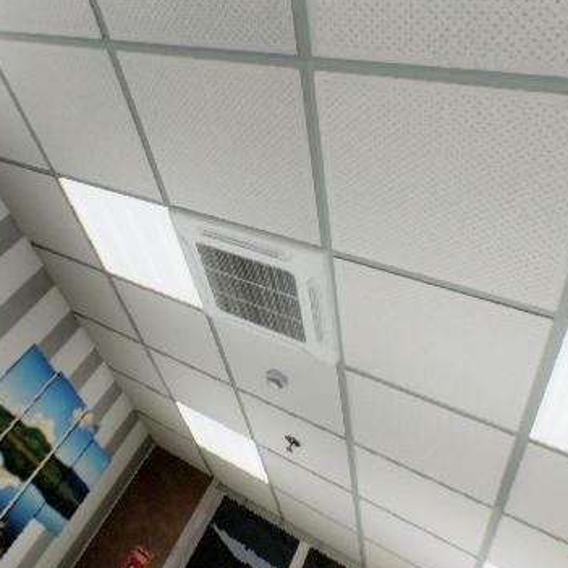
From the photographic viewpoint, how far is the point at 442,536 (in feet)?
14.9

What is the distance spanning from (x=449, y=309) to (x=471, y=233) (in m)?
0.50

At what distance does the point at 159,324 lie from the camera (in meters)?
4.31

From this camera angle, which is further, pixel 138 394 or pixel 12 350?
pixel 138 394

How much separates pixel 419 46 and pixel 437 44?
55 millimetres

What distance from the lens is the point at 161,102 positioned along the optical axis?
2306mm

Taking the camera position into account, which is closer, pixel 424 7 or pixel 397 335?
pixel 424 7

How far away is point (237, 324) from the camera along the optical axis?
3.49 metres

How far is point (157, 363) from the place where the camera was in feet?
16.5

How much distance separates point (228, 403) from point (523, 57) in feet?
13.0

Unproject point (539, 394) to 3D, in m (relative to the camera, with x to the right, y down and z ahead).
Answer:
(1.17, 0.48, 2.63)

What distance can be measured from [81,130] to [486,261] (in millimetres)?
2203

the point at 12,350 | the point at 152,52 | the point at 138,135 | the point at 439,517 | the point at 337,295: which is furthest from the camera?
the point at 12,350

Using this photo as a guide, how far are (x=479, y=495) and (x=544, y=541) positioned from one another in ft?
1.50

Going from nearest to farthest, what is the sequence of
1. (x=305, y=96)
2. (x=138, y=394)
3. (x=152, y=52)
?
(x=305, y=96) < (x=152, y=52) < (x=138, y=394)

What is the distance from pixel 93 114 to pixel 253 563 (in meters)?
5.79

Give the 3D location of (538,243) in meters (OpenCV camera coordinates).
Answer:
(0.91, -0.17, 1.95)

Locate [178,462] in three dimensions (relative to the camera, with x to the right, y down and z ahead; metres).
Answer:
(-1.44, 2.30, 7.32)

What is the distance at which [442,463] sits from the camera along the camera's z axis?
3.61 m

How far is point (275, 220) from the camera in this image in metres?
2.57

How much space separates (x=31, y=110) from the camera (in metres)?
2.88

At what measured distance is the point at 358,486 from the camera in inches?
184

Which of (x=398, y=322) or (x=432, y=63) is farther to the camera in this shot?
(x=398, y=322)
